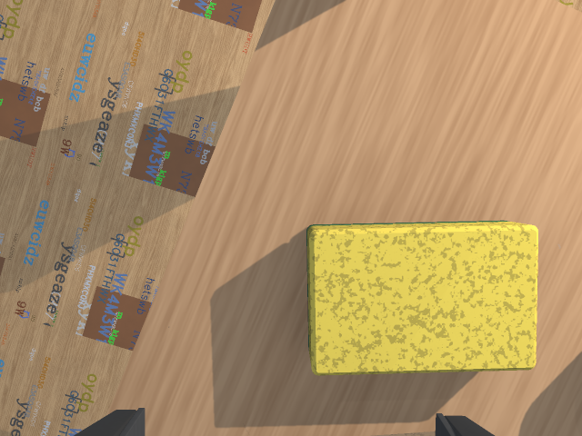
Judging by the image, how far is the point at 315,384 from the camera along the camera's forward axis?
230 millimetres

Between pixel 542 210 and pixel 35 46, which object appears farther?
pixel 35 46

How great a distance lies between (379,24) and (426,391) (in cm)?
18.3

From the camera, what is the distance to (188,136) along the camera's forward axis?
936 mm

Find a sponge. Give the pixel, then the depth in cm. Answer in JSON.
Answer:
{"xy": [422, 297], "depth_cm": 19.9}

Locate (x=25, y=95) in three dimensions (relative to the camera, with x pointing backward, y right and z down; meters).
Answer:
(-0.925, -0.536, -0.247)

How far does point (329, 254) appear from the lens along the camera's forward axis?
197mm

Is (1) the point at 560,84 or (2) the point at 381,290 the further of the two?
(1) the point at 560,84

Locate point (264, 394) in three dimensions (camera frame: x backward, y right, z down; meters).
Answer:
(-0.230, -0.013, 0.089)

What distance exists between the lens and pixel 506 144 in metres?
0.222

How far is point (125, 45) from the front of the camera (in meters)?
0.921

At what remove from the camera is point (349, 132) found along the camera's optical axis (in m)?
0.221

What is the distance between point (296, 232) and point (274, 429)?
0.330ft

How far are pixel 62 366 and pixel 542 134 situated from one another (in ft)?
3.359

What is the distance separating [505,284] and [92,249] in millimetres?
906

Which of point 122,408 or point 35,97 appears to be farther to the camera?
point 35,97

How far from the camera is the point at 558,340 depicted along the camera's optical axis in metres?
0.230

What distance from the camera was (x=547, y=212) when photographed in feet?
0.738
